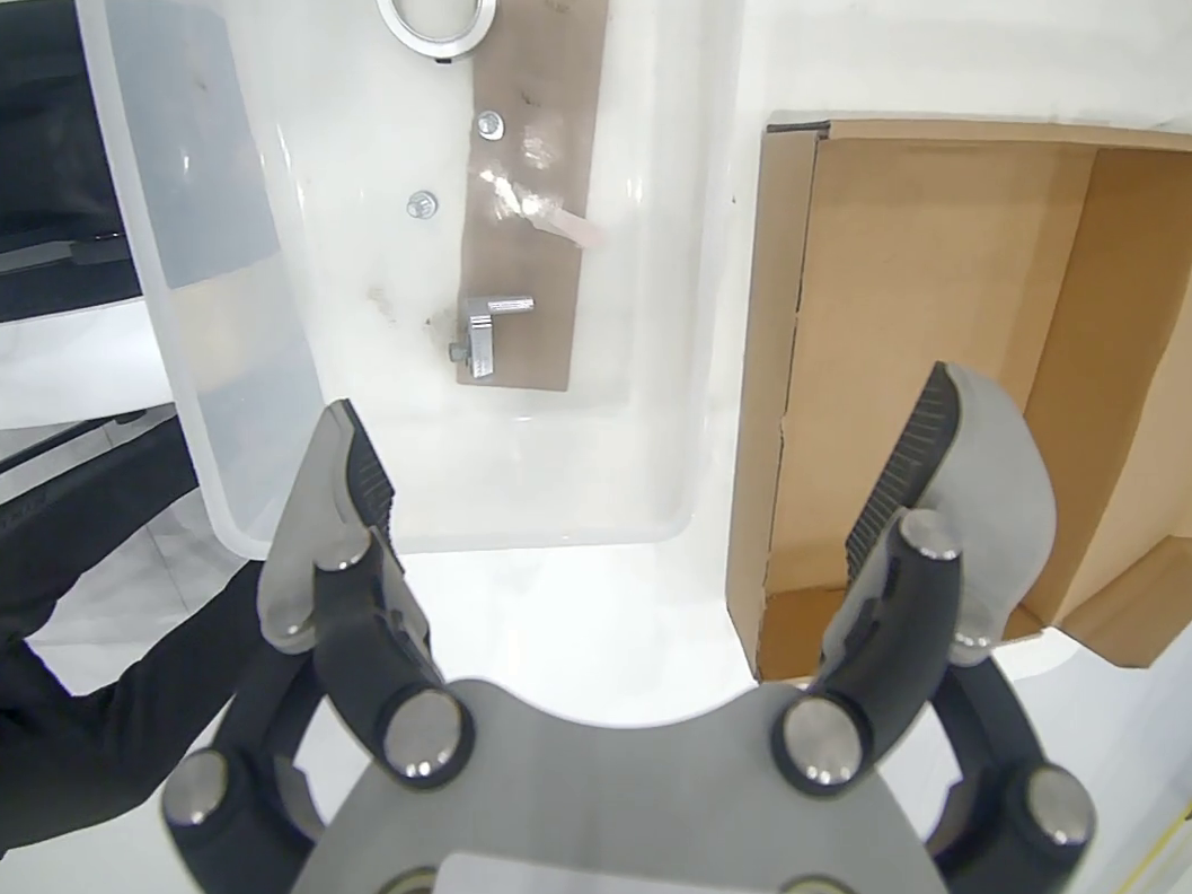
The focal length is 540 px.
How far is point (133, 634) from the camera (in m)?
1.144
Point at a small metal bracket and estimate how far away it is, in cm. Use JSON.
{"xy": [485, 331], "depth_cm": 28.7}
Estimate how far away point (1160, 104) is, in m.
0.301
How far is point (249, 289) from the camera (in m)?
0.231
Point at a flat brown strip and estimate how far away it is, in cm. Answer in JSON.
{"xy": [537, 80], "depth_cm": 24.9}
